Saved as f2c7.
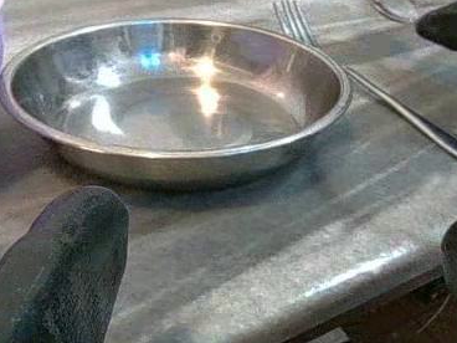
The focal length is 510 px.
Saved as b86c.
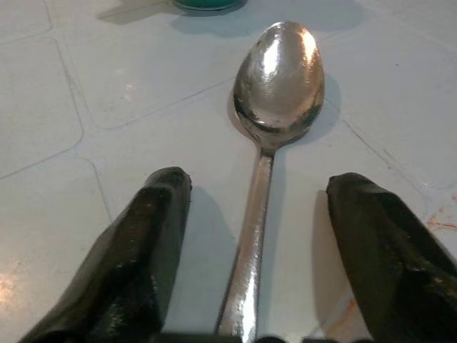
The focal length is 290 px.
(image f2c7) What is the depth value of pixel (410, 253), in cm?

18.5 centimetres.

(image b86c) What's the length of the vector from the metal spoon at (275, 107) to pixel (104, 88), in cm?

8.5 centimetres.

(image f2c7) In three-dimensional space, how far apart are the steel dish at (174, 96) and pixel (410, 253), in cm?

14.5 centimetres.

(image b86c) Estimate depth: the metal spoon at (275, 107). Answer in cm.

11.8 centimetres.

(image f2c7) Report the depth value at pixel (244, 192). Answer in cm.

20.8 centimetres.

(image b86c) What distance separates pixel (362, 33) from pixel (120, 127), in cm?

15.9 centimetres.

